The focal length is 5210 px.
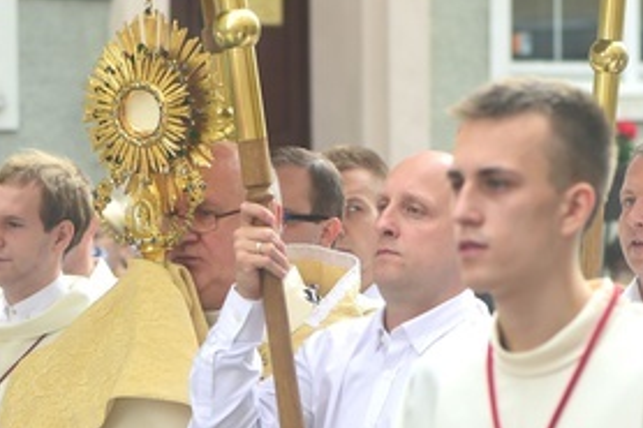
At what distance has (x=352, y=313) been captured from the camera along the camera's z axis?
1209cm

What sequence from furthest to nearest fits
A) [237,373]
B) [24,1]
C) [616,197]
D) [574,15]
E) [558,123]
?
[574,15] → [24,1] → [616,197] → [237,373] → [558,123]

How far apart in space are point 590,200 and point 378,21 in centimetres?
1947

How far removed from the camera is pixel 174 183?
11.2 m

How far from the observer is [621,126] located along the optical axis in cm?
2515

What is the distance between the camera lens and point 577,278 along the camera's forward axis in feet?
26.4

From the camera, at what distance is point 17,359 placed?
43.3 feet

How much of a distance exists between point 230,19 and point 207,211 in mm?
1146

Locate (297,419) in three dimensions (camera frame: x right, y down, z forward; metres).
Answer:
(-0.05, 0.41, 10.31)

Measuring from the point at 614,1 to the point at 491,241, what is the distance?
4892 millimetres

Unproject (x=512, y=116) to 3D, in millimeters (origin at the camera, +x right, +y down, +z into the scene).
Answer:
(295, -150, 8051)

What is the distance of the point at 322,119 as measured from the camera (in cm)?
2774

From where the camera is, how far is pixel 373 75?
2752 centimetres

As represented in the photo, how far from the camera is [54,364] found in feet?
38.9

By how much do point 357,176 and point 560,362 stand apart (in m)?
8.02

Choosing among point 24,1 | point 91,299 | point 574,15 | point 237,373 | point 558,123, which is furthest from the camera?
point 574,15

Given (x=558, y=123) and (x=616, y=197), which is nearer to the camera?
(x=558, y=123)

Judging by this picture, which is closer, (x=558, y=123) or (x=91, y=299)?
(x=558, y=123)

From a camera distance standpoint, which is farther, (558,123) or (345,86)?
(345,86)

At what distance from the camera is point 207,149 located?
36.7ft

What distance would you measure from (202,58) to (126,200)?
58 centimetres

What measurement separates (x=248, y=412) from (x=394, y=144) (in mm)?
16534

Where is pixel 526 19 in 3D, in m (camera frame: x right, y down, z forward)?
(1.14, -1.09, 29.14)
